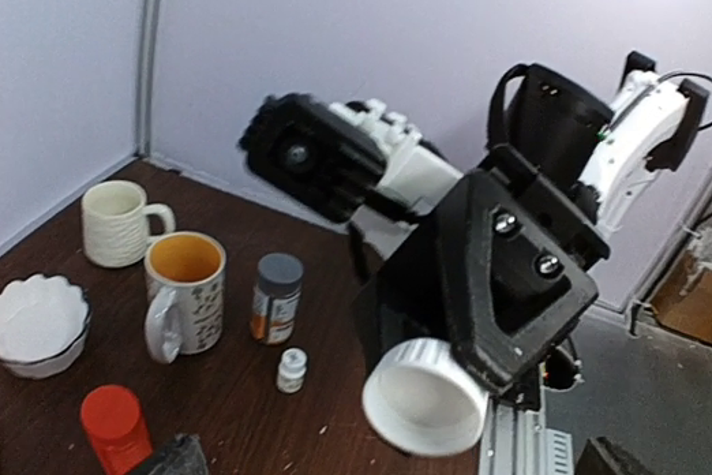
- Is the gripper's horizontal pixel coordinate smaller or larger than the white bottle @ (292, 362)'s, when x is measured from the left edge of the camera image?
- larger
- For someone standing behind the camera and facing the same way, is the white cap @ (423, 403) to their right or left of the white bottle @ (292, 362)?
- right
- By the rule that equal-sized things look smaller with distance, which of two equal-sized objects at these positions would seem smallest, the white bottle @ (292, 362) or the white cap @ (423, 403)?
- the white bottle
